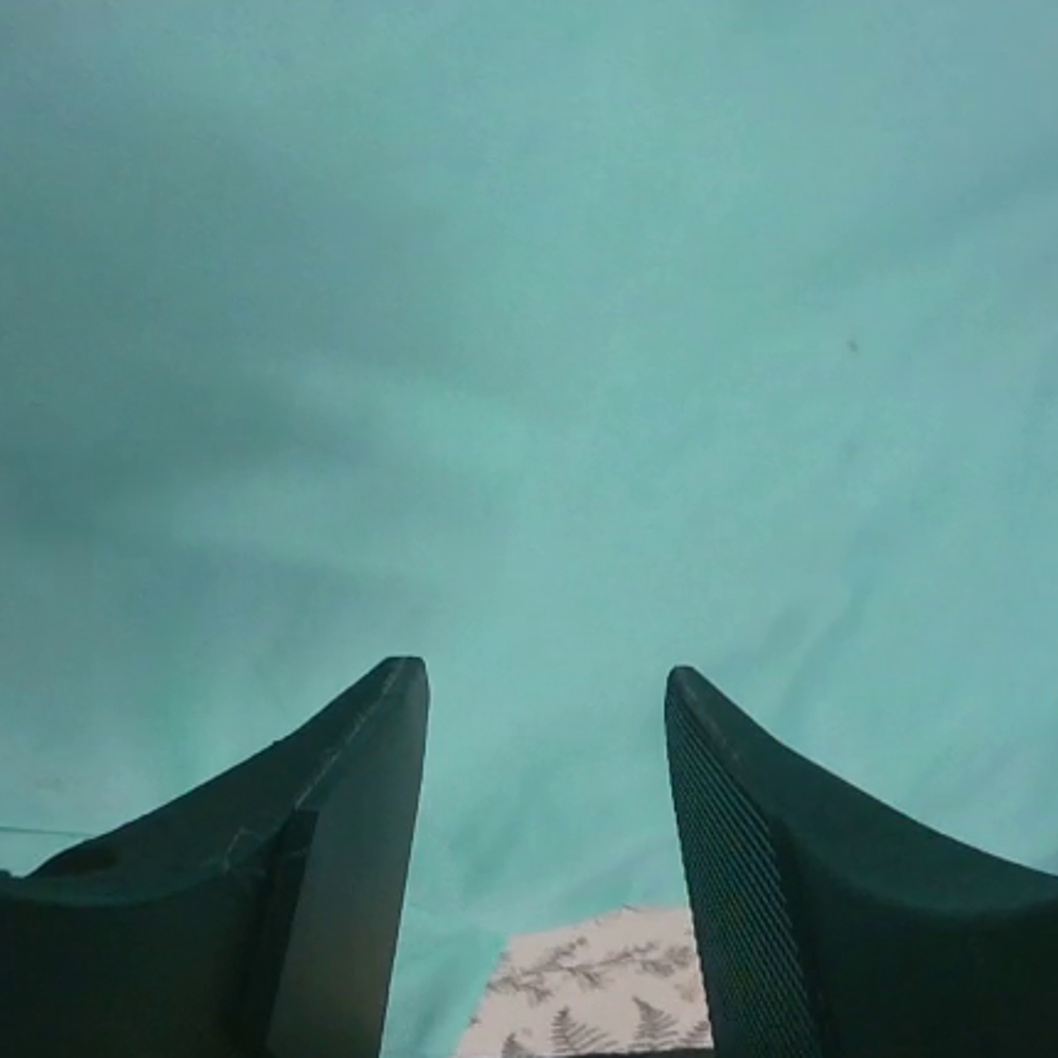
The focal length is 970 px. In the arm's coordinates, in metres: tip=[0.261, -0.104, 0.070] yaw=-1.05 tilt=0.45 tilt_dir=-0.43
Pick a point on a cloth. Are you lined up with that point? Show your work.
Cloth: at (847, 343)
Where the gripper would land: (435, 500)
Offset right in the image ≈ 0.091 m
Offset up in the image ≈ 0.020 m
Image right, in the arm's axes = (cos(yaw), sin(yaw)) = (cos(-1.05), sin(-1.05)) = (0.498, -0.867)
Image up, in the arm's axes = (-sin(yaw), cos(yaw)) = (0.867, 0.498)
Move = offset right × image right + offset up × image up = 0.091 × (0.498, -0.867) + 0.020 × (0.867, 0.498) = (0.063, -0.069) m
New position = tip + move = (0.261, -0.104) + (0.063, -0.069) = (0.324, -0.173) m
Length of the move = √(0.063² + (-0.069)²) = 0.093 m
Lined up (within 0.02 m)? 0.093 ≥ 0.02, so no
